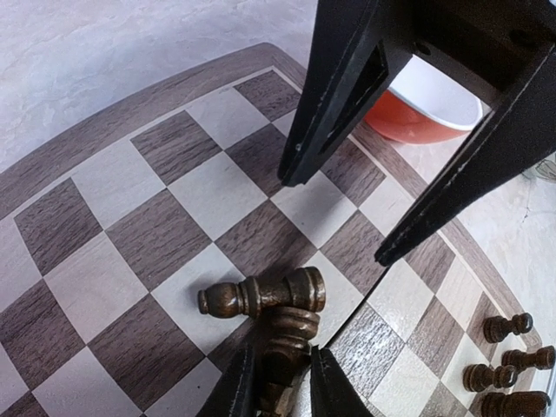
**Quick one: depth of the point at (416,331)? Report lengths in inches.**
4.8 inches.

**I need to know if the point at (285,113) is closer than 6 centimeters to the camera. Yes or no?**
No.

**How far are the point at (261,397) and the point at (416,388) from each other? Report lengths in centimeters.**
7.5 centimeters.

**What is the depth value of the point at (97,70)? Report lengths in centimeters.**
16.2 centimeters.

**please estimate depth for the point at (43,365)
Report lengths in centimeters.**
7.4 centimeters.

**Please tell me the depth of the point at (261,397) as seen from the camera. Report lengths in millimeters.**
83 millimeters.

